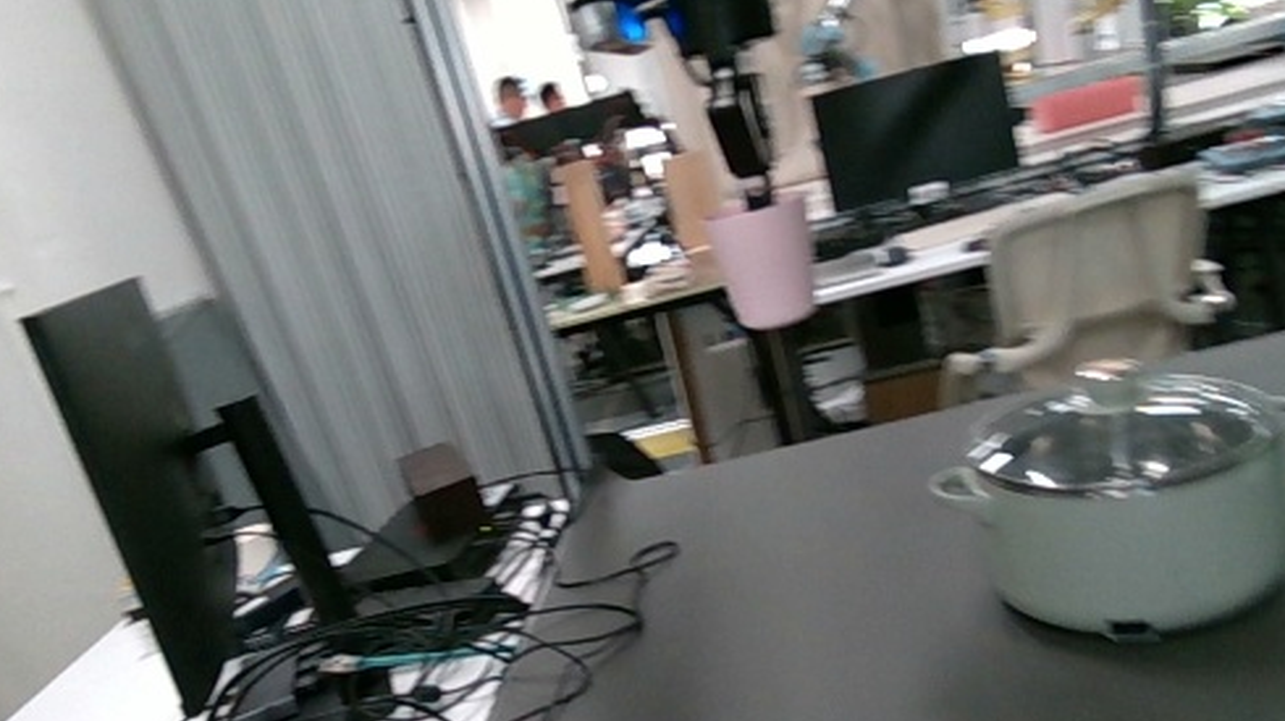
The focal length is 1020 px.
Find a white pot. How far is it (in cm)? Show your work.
Position in the image: (1128, 496)
Edge pixels: (1088, 630), (1140, 370)
Apparent span = √((1140 − 1088)² + (630 − 370)²) = 265 px
Real span ≈ 20.9 cm
Distance from the camera = focal length × real span ÷ apparent span = 1020 × 20.9 ÷ 265 = 80.4 cm
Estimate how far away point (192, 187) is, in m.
2.476
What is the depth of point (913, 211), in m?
2.793
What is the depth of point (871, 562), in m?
1.038
